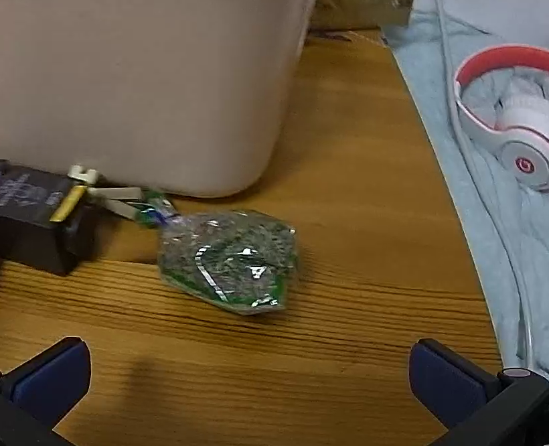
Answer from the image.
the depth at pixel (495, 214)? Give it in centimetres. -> It's roughly 39.8 centimetres from the lens.
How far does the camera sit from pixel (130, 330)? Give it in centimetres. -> Pixel (130, 330) sits about 19.5 centimetres away.
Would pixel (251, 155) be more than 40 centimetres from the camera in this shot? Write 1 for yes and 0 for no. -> 0
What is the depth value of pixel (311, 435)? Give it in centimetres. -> Maybe 17.2 centimetres.
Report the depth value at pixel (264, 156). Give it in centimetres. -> Close to 24.4 centimetres.
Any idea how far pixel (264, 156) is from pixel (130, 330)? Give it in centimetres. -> Somewhere around 10.6 centimetres.
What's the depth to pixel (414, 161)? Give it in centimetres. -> The depth is 30.5 centimetres.
